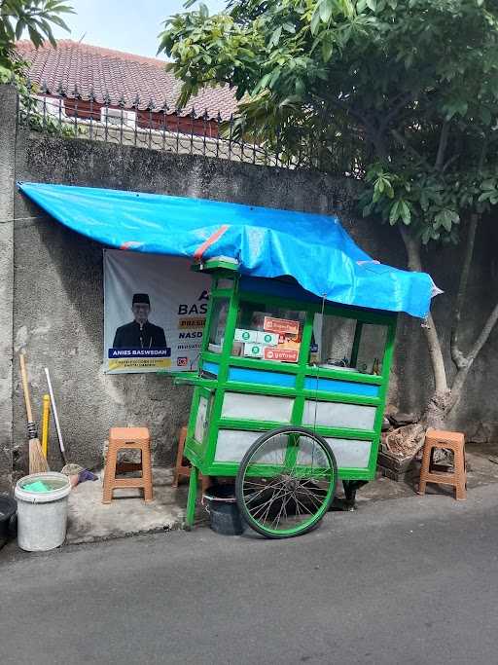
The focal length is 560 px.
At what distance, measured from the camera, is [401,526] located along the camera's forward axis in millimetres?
4613

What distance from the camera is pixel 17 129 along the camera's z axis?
15.7 feet

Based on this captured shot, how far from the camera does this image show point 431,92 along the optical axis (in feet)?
18.7

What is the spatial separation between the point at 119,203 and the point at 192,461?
90.8 inches

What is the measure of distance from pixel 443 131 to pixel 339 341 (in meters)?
2.47

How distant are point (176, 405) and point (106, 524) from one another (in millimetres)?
1572

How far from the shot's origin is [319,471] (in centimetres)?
450

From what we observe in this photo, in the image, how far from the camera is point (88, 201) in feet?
15.7

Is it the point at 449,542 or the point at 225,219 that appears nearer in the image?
the point at 449,542

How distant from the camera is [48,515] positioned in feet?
12.9

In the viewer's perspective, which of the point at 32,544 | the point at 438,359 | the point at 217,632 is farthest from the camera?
the point at 438,359

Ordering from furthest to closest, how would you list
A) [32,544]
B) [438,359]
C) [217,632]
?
[438,359] > [32,544] > [217,632]

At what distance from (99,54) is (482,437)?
17.7m

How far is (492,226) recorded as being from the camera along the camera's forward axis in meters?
7.23

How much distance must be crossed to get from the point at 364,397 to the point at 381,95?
9.90 ft

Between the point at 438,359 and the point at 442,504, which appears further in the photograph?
the point at 438,359

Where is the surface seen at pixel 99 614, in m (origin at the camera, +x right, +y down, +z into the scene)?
(-0.84, 1.59, 3.16)

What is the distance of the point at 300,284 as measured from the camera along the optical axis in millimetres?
4156

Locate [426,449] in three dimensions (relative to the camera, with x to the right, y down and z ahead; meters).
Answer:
(1.72, 1.13, 5.42)

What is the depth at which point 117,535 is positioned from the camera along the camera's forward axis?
13.8 ft

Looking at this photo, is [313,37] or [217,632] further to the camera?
[313,37]

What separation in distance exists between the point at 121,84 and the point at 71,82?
161 centimetres

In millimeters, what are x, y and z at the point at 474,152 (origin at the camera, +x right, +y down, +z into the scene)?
(2419, -1933, 6012)
